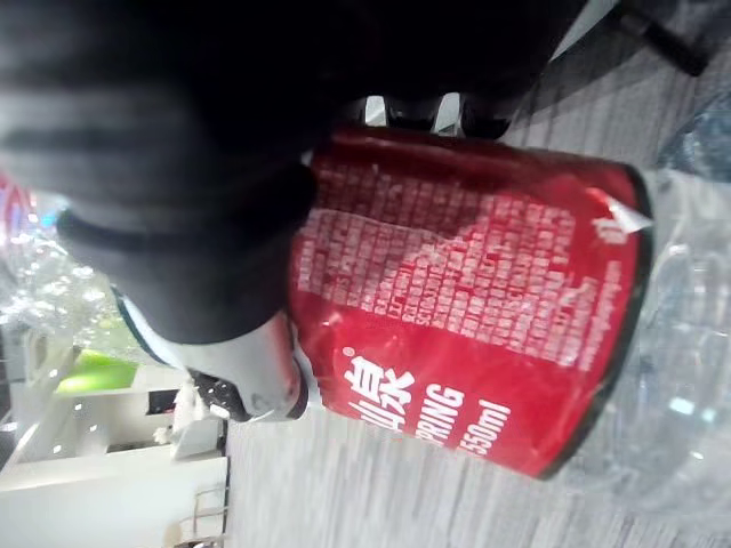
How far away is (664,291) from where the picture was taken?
0.071 metres

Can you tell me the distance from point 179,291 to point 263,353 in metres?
0.026

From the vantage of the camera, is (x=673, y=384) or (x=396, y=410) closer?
(x=673, y=384)

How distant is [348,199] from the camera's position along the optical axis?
0.263ft

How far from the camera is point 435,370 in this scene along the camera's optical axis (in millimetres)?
83

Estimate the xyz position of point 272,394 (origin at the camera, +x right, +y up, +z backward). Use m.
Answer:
(-0.022, -0.028, -0.090)

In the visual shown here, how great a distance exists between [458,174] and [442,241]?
16 mm

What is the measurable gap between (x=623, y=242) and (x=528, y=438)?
0.165ft

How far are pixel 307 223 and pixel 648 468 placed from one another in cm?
9.6

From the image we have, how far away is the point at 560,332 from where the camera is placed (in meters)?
0.075

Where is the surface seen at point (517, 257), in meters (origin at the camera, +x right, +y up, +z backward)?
(0.035, 0.006, -0.074)

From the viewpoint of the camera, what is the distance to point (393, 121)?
13.3 centimetres

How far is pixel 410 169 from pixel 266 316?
0.047 meters

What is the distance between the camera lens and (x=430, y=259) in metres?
0.077

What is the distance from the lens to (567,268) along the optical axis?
73mm

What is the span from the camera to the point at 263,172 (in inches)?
2.01

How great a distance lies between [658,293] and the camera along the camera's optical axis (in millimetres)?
71

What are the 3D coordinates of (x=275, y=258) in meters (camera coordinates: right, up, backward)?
(-0.015, 0.005, -0.066)
